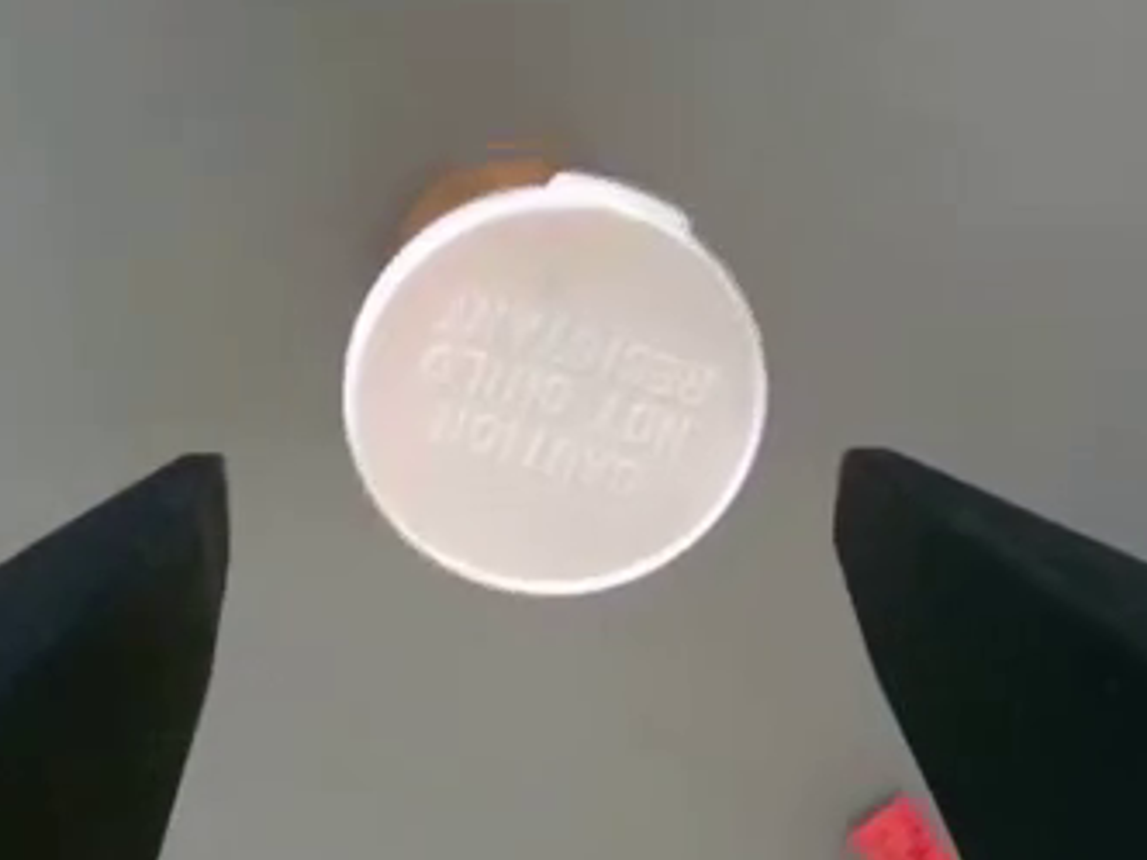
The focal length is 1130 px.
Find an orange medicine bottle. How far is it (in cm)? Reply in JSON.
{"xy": [554, 398], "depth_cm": 12.0}
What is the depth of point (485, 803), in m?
0.205
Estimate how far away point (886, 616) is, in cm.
9.7
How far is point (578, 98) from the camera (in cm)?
17.4
